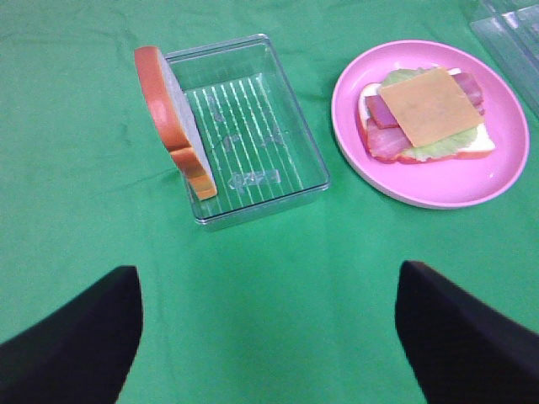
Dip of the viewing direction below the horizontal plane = 68°
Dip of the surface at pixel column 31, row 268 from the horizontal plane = 0°
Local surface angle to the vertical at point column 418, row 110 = 88°
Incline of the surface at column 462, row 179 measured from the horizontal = 10°
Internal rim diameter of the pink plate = 20.0 cm
